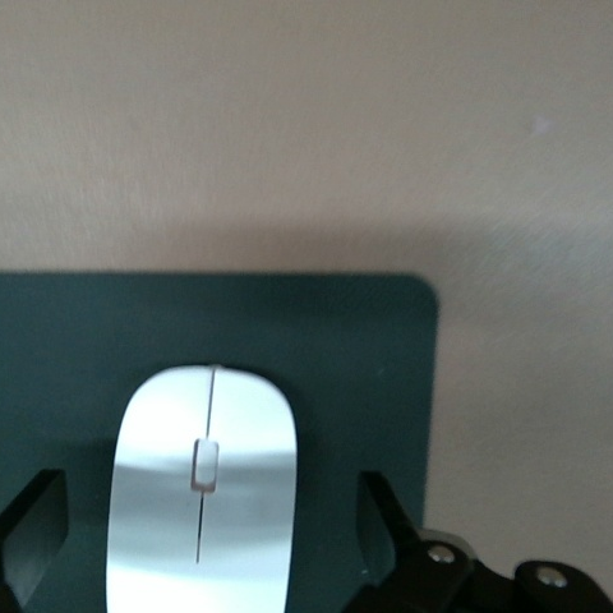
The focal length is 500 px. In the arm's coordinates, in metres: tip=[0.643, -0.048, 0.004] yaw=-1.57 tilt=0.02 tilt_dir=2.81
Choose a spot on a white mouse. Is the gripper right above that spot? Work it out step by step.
White mouse: pixel (199, 492)
Going straight down, the gripper lands at: (211, 499)
Error right in the image ≈ -0.003 m
Error up in the image ≈ 0.005 m
Image right, in the arm's axes = (cos(yaw), sin(yaw)) = (cos(-1.57), sin(-1.57)) = (0.001, -1.000)
Image up, in the arm's axes = (-sin(yaw), cos(yaw)) = (1.000, 0.001)
Move = error right × image right + error up × image up = -0.003 × (0.001, -1.000) + 0.005 × (1.000, 0.001) = (0.005, 0.003) m
New position = tip + move = (0.643, -0.048) + (0.005, 0.003) = (0.648, -0.045) m
Length of the move = √(0.005² + 0.003²) = 0.006 m
Lined up (within 0.02 m)? 0.006 < 0.02, so yes
